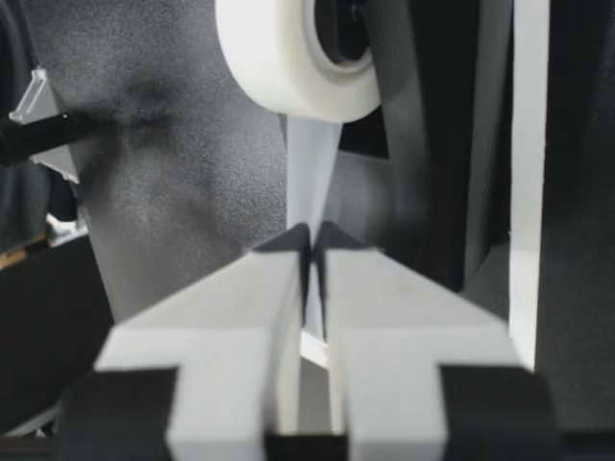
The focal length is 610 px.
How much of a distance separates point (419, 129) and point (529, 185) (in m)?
0.052

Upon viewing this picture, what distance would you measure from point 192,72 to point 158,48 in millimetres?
25

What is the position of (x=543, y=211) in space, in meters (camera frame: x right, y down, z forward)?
(0.069, -0.008, 0.178)

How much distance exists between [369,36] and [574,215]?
8.0 cm

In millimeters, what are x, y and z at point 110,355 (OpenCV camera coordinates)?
(-20, 12, 64)

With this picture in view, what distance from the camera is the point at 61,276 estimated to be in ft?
5.369

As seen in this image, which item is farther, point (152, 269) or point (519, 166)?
point (152, 269)

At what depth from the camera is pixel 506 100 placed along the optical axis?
0.170 metres

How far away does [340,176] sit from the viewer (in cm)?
16.5

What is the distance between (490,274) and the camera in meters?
0.198

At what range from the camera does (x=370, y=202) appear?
16.2 cm

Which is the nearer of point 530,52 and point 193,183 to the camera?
point 530,52

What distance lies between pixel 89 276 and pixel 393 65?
65.11 inches

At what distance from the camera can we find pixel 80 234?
1.656m

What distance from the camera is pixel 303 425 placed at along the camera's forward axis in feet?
1.060

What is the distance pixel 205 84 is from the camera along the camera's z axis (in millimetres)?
266

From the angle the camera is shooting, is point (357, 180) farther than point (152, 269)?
No

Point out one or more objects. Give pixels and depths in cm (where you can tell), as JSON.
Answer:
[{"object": "tape roll", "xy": [289, 58], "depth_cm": 13.2}, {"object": "tape strip", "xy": [312, 163]}]
